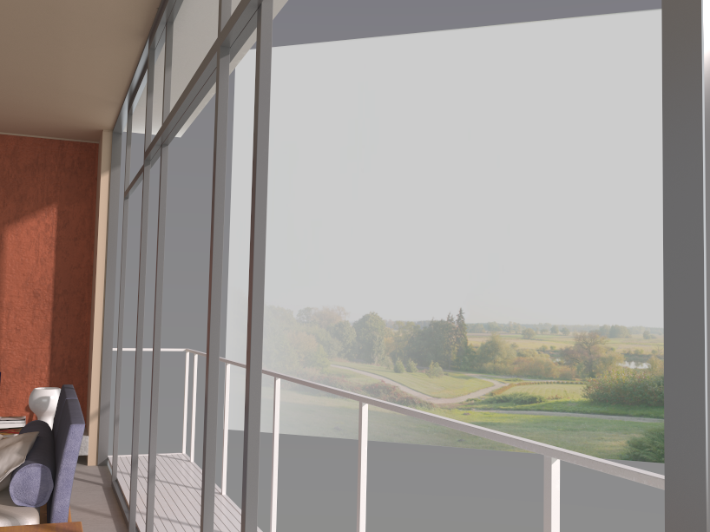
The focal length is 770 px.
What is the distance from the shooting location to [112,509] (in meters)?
5.54

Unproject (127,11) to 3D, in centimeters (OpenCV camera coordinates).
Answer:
(-132, -147, 441)

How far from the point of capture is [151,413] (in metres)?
4.21

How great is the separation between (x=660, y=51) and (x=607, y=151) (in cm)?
313

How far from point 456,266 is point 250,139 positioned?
8.18 meters

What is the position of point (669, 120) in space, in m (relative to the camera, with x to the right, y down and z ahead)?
(0.29, -0.14, 0.72)

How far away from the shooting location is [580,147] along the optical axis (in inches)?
883

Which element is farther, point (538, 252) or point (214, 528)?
point (538, 252)

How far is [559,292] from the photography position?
2232cm

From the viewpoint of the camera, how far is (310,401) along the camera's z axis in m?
24.4

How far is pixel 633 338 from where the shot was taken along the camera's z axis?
2163cm

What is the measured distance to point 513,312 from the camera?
22663 millimetres

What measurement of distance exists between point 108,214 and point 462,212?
17.1 metres

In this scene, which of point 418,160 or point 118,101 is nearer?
point 118,101

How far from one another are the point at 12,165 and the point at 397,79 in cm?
1807

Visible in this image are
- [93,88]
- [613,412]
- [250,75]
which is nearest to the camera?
[93,88]

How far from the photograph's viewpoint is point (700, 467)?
673mm

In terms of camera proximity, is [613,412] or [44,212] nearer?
[44,212]

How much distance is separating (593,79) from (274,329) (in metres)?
12.3

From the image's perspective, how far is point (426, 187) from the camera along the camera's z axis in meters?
23.7

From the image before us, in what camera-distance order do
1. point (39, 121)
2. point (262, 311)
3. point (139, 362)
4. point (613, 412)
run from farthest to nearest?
point (613, 412) → point (39, 121) → point (139, 362) → point (262, 311)

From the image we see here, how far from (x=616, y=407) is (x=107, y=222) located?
17858 millimetres

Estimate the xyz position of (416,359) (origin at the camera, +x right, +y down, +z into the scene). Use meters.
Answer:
(1.85, 2.84, 23.43)
